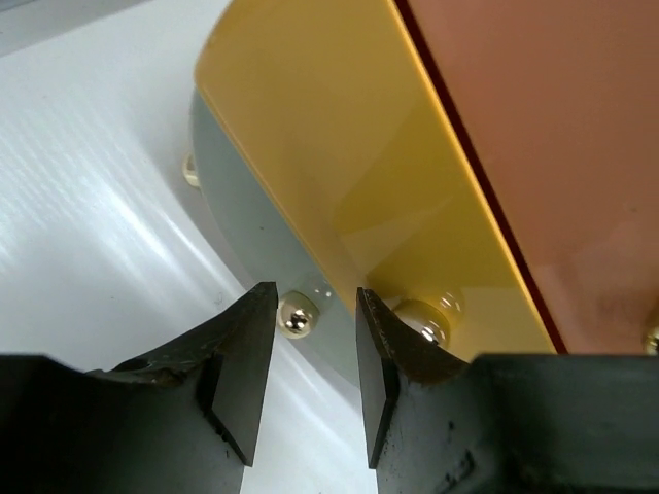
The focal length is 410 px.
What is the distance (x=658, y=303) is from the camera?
9.1 centimetres

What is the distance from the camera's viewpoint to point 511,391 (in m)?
0.033

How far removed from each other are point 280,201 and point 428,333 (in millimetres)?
69

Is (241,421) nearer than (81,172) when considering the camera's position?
Yes

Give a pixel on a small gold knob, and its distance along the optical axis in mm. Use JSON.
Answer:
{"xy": [297, 316], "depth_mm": 193}

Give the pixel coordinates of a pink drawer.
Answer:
(535,135)

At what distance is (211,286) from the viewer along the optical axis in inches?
9.22

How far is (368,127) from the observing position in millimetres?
103

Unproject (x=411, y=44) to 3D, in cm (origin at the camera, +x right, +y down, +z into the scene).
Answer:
(1.8, -4.4, 8.6)

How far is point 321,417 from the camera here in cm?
27.6

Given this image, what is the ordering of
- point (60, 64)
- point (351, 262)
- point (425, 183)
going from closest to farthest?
1. point (425, 183)
2. point (351, 262)
3. point (60, 64)

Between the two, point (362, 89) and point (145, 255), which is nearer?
point (362, 89)

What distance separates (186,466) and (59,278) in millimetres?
161

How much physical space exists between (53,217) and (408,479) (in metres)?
0.196

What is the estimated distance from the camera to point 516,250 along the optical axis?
103 millimetres

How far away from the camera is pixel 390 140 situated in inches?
4.02

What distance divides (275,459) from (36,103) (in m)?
0.235

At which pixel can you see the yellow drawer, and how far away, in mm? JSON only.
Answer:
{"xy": [340, 154], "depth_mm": 115}

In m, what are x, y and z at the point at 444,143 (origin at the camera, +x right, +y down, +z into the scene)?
(0.027, -0.025, 0.095)

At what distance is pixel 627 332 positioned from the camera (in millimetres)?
100
